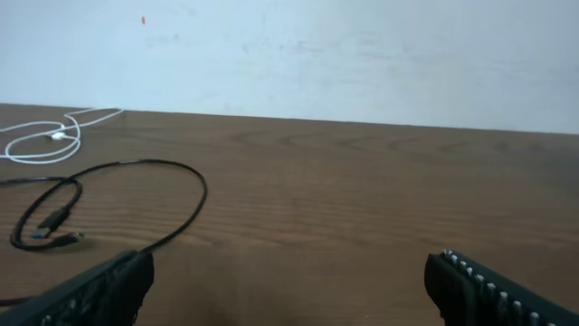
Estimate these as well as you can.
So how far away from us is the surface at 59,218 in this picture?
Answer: 31.6 cm.
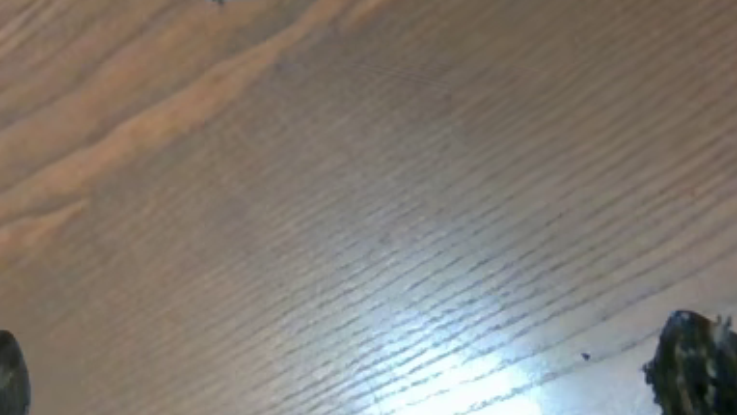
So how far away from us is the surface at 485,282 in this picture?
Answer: 25.7 cm.
